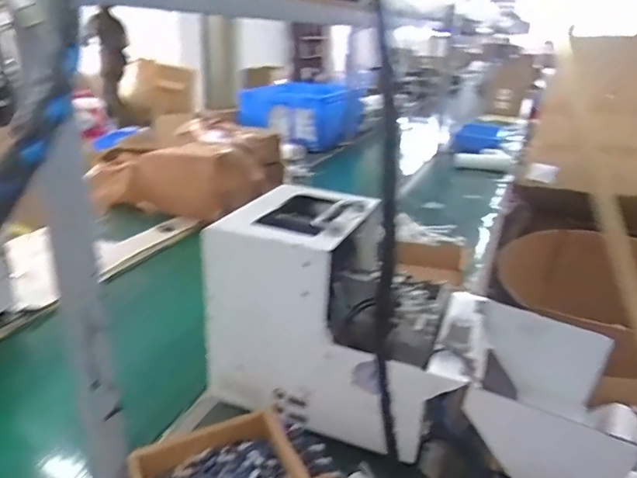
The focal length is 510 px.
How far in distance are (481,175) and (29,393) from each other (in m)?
1.800

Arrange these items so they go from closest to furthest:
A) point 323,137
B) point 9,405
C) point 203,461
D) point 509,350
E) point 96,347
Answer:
point 96,347
point 203,461
point 509,350
point 9,405
point 323,137

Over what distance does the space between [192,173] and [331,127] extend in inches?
38.00

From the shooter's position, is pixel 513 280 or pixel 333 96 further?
pixel 333 96

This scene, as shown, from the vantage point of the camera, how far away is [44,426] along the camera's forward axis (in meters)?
0.966

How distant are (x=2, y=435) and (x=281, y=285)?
677mm

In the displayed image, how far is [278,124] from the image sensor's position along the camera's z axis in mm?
2231

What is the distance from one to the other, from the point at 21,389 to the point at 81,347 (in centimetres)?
58.7

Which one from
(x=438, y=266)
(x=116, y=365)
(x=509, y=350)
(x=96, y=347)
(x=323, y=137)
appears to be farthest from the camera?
(x=323, y=137)

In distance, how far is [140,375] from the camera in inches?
51.16

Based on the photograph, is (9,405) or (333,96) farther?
(333,96)

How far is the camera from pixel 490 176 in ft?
7.066

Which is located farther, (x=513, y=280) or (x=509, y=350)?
(x=513, y=280)

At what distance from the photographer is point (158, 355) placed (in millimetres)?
1305

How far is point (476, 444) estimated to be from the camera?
64.1 centimetres

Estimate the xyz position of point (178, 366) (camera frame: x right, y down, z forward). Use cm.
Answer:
(-36.6, 33.4, 132.3)

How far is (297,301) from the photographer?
24.28 inches

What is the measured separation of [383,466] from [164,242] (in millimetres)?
826

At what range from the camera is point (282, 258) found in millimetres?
601

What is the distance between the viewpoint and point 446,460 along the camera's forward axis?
650 millimetres

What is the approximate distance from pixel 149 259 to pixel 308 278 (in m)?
0.758

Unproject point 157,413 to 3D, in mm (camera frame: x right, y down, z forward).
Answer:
(-421, 459, 1326)

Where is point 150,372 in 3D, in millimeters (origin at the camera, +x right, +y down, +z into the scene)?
(-433, 344, 1307)
